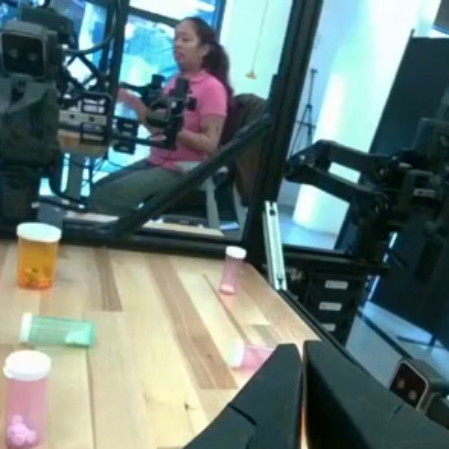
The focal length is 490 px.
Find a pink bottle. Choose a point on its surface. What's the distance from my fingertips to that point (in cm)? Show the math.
Where the fingertips would meet: pixel (299, 364), depth: about 11.0 cm
Pink bottle: pixel (26, 364), depth: about 31.4 cm
Forward = object depth - fingertip depth = 31.4 - 11.0 = 20.4 cm
Right of the fingertips: about -15.5 cm
Down from the fingertips: about 3.6 cm
Distance = sqrt(forward^2 + right^2 + down^2) = sqrt(20.4^2 + (-15.5)^2 + 3.6^2) = 25.9 cm
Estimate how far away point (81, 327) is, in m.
0.476
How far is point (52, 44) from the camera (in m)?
0.529
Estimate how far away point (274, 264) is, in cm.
76.9
